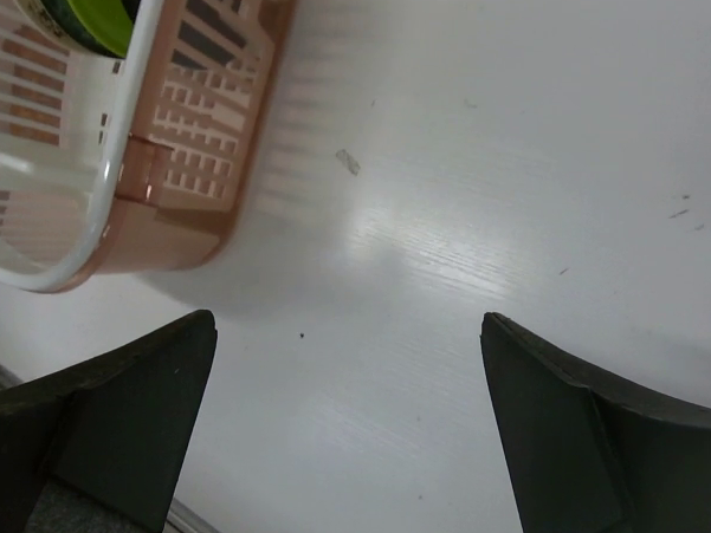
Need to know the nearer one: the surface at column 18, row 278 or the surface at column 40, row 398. The surface at column 40, row 398.
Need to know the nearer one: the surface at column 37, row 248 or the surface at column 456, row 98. The surface at column 456, row 98.
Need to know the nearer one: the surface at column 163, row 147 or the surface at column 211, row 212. The surface at column 163, row 147.
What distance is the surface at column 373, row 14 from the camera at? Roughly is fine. 42 centimetres.
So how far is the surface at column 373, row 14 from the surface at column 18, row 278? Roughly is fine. 37 centimetres.
